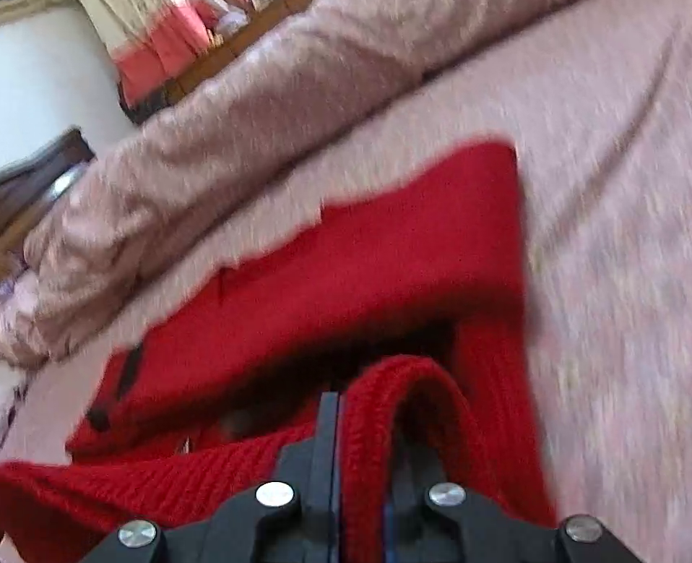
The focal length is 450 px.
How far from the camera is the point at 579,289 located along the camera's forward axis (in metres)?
0.181

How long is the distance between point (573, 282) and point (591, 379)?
0.053 m

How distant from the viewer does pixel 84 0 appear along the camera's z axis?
6.643 feet

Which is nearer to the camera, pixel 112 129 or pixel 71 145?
pixel 71 145

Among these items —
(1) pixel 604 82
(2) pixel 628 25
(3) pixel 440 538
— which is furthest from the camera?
(2) pixel 628 25

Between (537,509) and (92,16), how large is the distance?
311.6cm

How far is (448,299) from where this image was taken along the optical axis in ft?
0.594

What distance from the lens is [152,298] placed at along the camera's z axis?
1.974 ft

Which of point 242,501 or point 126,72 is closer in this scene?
point 242,501

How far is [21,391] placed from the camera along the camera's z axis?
2.749 ft

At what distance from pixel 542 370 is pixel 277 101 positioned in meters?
0.474

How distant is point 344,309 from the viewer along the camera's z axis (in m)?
0.216

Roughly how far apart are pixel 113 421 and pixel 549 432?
33.2 cm

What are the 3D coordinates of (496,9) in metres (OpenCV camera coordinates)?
(0.185, -0.339, 0.453)

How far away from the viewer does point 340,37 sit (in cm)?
49.0

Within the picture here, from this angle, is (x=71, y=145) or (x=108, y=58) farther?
(x=108, y=58)

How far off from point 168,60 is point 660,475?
2.753m

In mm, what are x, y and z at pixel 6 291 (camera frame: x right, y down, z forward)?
(-1194, 26, 1221)

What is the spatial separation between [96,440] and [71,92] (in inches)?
96.83

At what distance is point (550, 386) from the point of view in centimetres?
16.0

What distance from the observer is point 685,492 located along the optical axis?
0.098 metres

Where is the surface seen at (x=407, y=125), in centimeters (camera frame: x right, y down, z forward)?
(6.5, -16.9, 45.5)

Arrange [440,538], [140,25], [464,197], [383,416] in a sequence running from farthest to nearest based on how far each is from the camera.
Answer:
[140,25] → [464,197] → [383,416] → [440,538]
